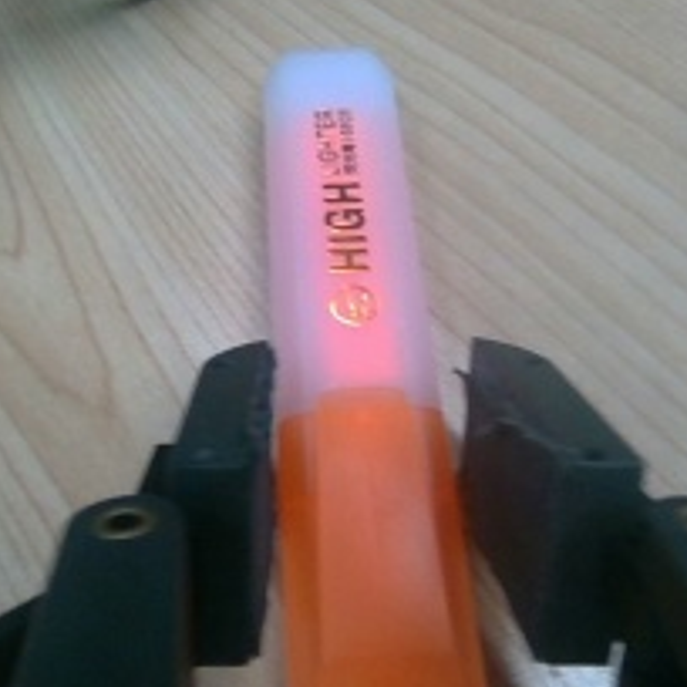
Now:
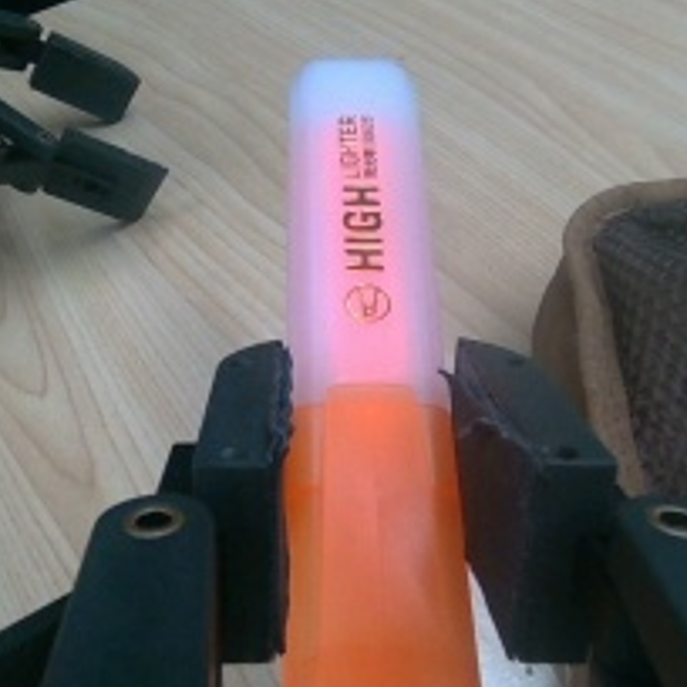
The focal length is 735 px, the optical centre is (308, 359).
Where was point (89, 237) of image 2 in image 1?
[81, 16]
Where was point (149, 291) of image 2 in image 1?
[184, 98]
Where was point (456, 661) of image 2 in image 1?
moved
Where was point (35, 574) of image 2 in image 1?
[16, 570]
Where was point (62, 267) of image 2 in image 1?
[39, 59]
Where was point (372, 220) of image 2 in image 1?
moved
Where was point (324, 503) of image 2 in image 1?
moved
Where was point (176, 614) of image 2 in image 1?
on the gripper
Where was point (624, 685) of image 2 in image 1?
on the gripper
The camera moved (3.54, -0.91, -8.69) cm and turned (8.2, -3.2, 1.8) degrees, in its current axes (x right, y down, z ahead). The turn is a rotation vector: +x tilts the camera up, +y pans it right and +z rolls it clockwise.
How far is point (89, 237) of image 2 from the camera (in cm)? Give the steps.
Match in image 1: (81, 16)
Lens distortion: small
Without the rotation = (81, 16) rotated by (-8.2, 3.2, -1.8) degrees = (128, 147)
Disparity in y = 147 − 237 = -90 px
Pixels from centre = 147 − 359 = -212 px
Depth = (focal length × move down − pixels from centre × move ahead) / disparity = (735 × (-0.91) − (-212) × (-8.69)) / (-90) = (-668.85 − 1842.28) / (-90) = -2511.13 / (-90) = 27.9 cm
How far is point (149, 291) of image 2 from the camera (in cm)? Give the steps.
Match in image 1: (184, 98)
Lens distortion: small
Without the rotation = (184, 98) rotated by (-8.2, 3.2, -1.8) degrees = (224, 216)
Disparity in x = 224 − 149 = 75 px
Pixels from centre = 224 − 308 = -84 px
Depth = (focal length × move right − pixels from centre × move ahead) / disparity = (735 × 3.54 − (-84) × (-8.69)) / 75 = (2601.9 − 729.96) / 75 = 1871.94 / 75 = 25.0 cm
